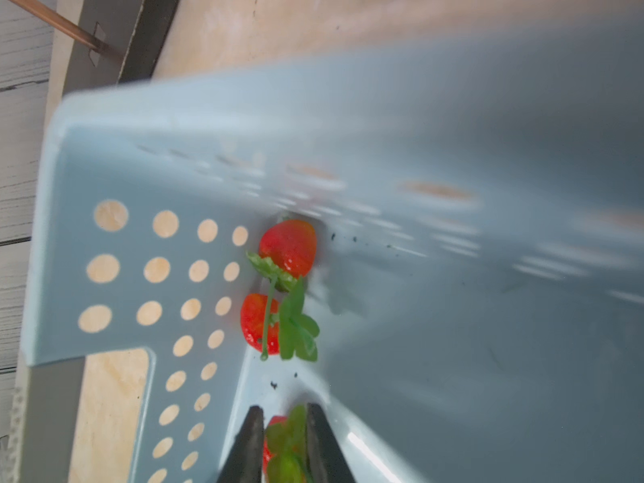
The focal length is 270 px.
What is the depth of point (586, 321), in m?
0.067
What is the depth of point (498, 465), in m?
0.075
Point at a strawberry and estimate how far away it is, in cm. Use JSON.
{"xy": [254, 306], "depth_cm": 11.7}
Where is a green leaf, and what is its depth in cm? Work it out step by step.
Location: (265, 265)
Edges: (248, 252), (292, 288)
Size in the image = sqrt((292 - 248)^2 + (288 - 252)^2) = 57 px
True size: about 2.4 cm
Depth = focal length * true size / size in the image = 270 * 2.4 / 57 = 11.4 cm
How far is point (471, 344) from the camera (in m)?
0.080
